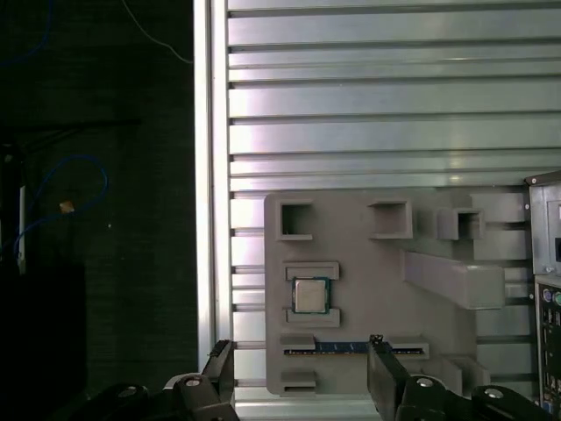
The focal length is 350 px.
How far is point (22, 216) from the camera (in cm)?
99.6
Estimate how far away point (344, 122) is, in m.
0.373
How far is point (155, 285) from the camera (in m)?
1.220
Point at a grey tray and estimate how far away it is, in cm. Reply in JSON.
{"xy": [368, 290], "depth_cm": 35.9}
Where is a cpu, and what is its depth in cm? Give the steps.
Pixel: (308, 296)
Opposite edges: (292, 295), (330, 295)
Span in the image = 330 - 292 = 38 px
Actual span ≈ 3.8 cm
Distance from the camera = focal length · actual span / span in the image = 350 · 3.8 / 38 = 35.0 cm
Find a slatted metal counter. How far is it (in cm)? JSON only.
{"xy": [368, 105], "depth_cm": 37.2}
